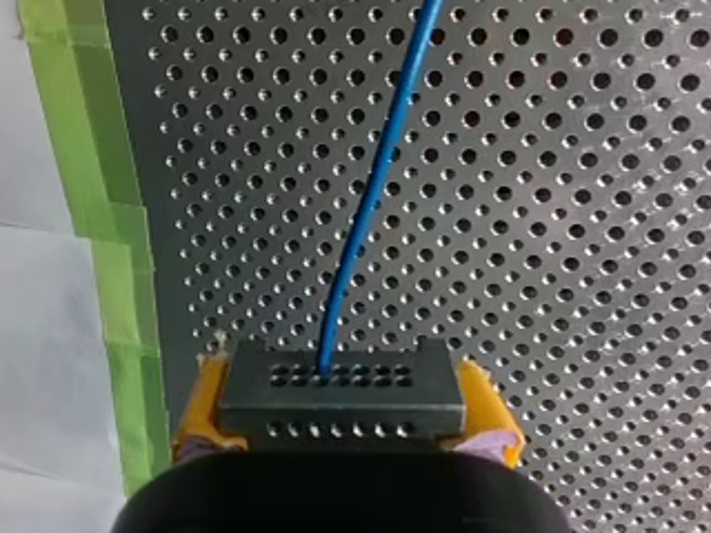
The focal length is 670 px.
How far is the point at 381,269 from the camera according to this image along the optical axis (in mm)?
401

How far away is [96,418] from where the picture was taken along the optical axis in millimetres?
504

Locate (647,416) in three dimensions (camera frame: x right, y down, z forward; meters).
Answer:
(0.182, 0.094, 0.423)

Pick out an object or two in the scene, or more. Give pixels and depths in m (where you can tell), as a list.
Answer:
- blue cable (376, 176)
- dark grey perforated connector (343, 389)
- perforated table (612, 276): 0.380 m

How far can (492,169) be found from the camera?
363 millimetres

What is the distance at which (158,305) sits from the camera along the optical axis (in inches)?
17.36

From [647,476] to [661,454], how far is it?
1.9cm

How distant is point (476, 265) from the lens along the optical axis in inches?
15.37

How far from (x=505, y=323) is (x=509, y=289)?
23 millimetres

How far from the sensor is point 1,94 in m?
0.389

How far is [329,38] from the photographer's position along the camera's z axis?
0.344 m

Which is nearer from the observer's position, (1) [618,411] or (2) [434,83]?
(2) [434,83]

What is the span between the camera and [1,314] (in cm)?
47.7

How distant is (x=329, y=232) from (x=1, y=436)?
1.176ft

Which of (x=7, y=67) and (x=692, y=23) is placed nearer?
(x=692, y=23)

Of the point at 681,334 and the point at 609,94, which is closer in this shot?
the point at 609,94

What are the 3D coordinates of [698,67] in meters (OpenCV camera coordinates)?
(0.161, -0.093, 0.324)

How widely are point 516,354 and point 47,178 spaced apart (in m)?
0.309
